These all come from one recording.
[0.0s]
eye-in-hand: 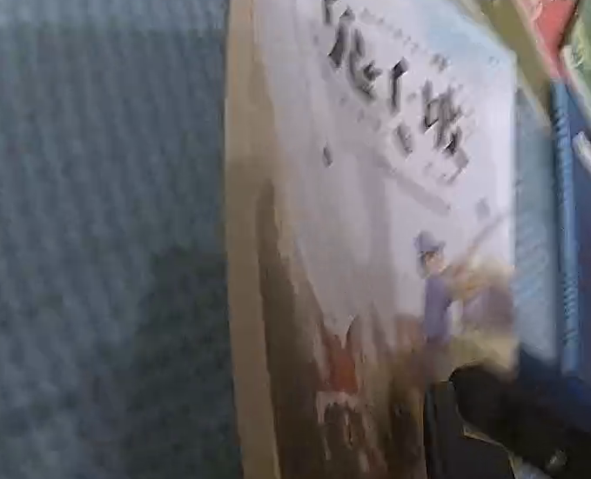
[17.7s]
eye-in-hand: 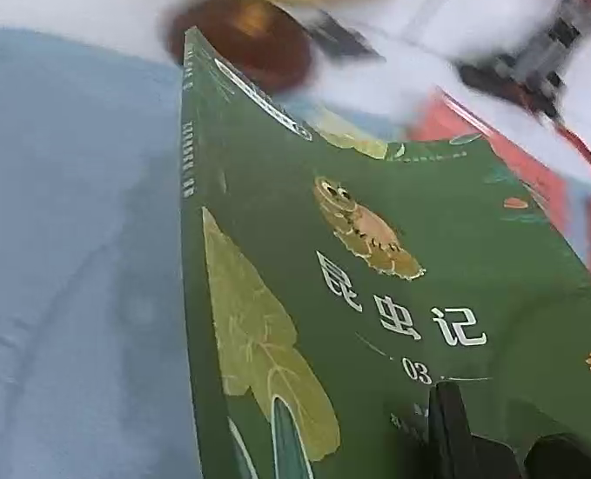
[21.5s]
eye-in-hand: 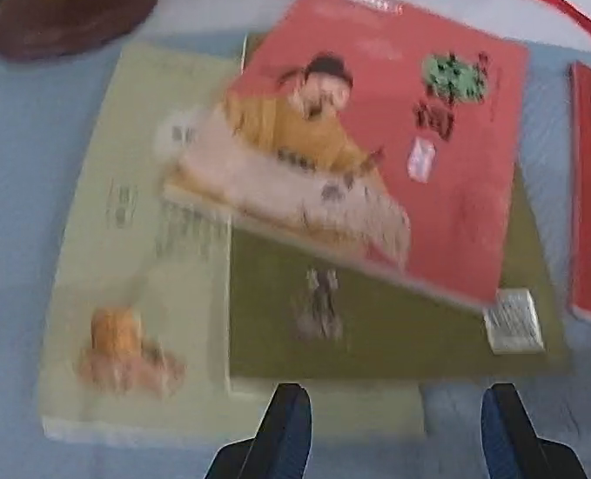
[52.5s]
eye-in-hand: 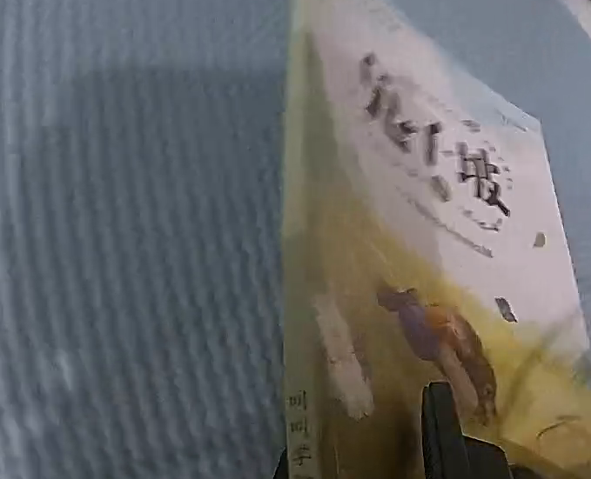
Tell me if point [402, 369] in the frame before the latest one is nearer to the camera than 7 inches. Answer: No
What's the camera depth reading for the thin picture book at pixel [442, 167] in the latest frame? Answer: 6.7 inches
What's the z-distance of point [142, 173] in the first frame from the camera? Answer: 4.7 inches
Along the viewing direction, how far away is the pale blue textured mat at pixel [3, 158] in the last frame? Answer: 4.9 inches
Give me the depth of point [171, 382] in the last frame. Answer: 5.4 inches
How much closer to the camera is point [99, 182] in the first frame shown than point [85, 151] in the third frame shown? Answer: 6.4 inches
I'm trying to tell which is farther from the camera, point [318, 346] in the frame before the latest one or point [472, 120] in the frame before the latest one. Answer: Point [472, 120] in the frame before the latest one
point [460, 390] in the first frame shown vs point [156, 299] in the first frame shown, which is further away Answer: Point [460, 390] in the first frame shown
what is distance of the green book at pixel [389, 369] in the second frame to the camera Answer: 5.1 inches
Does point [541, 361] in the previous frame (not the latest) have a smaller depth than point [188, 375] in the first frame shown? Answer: No
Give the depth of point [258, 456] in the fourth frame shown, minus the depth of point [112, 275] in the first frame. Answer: 1.4 inches
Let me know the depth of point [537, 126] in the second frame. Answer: 22.8 inches
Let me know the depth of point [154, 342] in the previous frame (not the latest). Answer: 8.5 inches
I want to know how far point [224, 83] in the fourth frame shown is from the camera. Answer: 6.6 inches
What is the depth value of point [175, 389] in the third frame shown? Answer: 8.2 inches
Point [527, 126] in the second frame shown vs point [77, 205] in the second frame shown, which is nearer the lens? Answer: Point [77, 205] in the second frame shown
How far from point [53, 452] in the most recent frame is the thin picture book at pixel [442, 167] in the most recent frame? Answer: 5.7 inches
